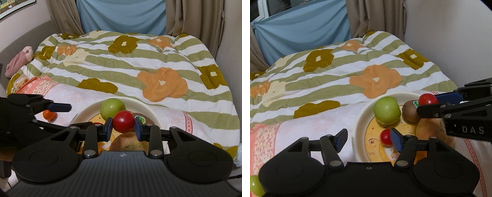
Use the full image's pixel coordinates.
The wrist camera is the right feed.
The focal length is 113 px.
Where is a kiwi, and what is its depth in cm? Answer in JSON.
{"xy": [410, 111], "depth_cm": 20.5}
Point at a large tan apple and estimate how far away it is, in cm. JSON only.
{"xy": [431, 130], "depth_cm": 14.9}
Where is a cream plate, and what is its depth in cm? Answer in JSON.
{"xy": [358, 121], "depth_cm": 20.4}
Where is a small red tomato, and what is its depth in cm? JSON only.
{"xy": [385, 136], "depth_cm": 18.0}
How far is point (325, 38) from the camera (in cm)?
107.7
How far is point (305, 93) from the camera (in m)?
0.567
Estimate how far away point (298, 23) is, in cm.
81.1
